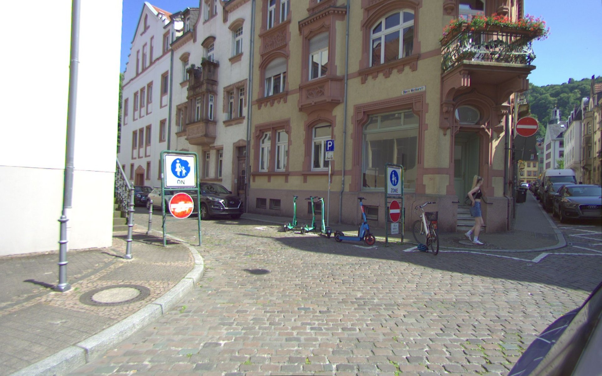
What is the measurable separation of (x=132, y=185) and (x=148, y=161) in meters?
20.5

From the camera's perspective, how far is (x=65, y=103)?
19.4ft

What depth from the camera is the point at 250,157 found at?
16.8 m

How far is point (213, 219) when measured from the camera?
1401 centimetres

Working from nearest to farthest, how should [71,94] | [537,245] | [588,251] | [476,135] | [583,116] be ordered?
1. [71,94]
2. [588,251]
3. [537,245]
4. [476,135]
5. [583,116]

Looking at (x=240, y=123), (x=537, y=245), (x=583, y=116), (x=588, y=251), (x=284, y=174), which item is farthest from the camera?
(x=583, y=116)

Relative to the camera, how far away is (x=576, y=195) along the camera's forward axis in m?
13.0

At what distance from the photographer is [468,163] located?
1089 cm

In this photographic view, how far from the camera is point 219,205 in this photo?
1318 centimetres

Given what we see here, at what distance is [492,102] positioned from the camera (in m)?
9.94

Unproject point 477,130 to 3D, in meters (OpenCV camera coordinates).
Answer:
(5.86, -1.70, 10.13)

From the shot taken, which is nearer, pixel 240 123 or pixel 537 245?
pixel 537 245

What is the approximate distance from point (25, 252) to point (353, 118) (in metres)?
10.3

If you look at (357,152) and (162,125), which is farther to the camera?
(162,125)

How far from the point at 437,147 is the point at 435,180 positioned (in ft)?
3.35

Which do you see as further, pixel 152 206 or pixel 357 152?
pixel 357 152

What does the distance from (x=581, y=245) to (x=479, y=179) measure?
10.4ft

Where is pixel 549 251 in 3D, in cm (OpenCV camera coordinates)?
(628, 159, 773)

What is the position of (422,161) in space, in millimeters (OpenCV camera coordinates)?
(4109, -725, 10203)

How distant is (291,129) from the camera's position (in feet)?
47.9

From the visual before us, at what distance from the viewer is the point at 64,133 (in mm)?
5920

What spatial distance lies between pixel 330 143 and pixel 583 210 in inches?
405

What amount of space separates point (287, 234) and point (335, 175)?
390 centimetres
